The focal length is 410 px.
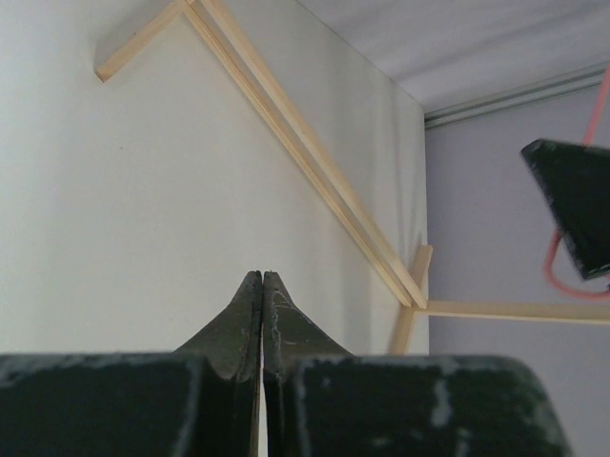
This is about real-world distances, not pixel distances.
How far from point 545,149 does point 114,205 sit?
1.038ft

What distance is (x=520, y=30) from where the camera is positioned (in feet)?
2.173

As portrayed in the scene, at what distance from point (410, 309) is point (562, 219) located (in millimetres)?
543

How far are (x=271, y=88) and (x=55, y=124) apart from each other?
231 millimetres

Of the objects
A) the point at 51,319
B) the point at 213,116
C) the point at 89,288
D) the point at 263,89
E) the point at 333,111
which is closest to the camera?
the point at 51,319

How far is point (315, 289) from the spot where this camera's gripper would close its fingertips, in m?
0.412

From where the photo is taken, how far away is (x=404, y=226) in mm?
782

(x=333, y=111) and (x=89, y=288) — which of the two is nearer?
(x=89, y=288)

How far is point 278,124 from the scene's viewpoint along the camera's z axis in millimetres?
504

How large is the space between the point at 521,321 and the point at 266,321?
2.631 ft

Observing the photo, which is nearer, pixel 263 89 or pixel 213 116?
pixel 213 116

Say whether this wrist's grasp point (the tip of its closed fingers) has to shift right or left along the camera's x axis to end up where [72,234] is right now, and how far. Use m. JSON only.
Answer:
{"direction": "left", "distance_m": 0.172}

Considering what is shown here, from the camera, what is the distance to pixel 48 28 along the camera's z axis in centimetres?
31.3

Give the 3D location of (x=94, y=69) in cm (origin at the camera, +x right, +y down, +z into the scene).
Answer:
(-18.4, -14.0, 34.1)

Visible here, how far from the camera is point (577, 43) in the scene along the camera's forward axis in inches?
27.30

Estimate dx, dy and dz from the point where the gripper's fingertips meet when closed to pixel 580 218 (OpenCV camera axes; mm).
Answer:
(150, -23, 64)

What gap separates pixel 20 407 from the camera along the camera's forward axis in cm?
3.0

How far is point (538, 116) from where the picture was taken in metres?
0.807

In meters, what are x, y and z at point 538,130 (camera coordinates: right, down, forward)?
(0.433, -0.182, 0.802)

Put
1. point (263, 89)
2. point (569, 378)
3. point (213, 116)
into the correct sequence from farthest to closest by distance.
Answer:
point (569, 378)
point (263, 89)
point (213, 116)

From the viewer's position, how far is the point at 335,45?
64.7cm

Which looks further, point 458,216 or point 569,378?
point 458,216

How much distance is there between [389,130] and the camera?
2.524ft

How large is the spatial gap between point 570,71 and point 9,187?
0.878 m

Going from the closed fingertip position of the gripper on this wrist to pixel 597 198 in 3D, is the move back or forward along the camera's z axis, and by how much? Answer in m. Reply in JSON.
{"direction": "forward", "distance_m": 0.062}

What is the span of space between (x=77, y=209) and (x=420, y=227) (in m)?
0.663

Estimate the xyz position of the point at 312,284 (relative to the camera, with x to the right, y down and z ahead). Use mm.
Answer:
(8, 75, 551)
